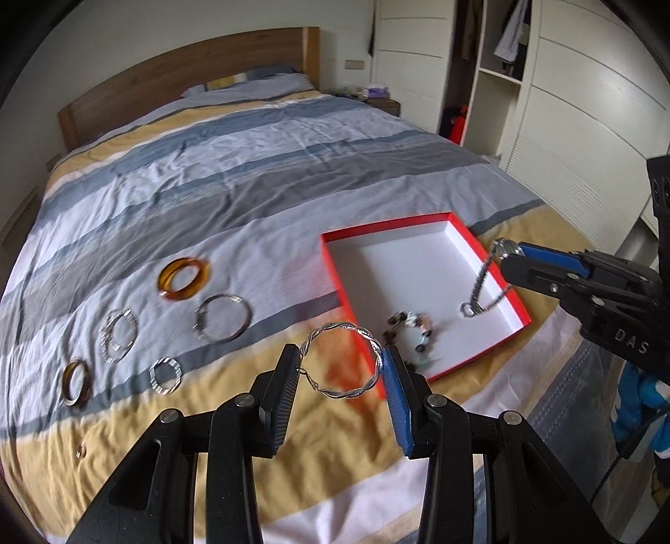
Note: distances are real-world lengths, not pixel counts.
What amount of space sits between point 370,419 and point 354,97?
1.955 m

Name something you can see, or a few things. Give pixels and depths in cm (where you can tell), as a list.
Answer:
- striped bedspread [259,176]: 49.3 cm
- amber resin bangle [183,279]
- thin silver hoop bangle [224,317]
- dark beaded bracelet [412,330]
- brown bangle [76,381]

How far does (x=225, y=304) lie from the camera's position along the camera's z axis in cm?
29.3

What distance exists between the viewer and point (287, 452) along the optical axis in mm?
189

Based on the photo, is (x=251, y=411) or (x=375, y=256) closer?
(x=251, y=411)

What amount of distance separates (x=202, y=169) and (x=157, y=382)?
1.754 feet

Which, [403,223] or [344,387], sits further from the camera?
[403,223]

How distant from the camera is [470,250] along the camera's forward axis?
0.335 meters

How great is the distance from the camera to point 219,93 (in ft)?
3.348

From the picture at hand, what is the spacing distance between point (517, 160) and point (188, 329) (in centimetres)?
149.3

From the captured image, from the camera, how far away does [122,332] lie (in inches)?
9.79

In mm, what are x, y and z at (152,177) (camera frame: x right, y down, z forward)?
(-529, -302, 535)

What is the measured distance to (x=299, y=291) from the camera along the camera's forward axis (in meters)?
0.308

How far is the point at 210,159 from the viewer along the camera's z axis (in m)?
0.579

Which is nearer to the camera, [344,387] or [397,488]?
[397,488]

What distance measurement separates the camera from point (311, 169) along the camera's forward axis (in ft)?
1.665

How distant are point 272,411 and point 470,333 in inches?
10.77

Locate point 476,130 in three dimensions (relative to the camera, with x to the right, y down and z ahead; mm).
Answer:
(871, -990, 1269)
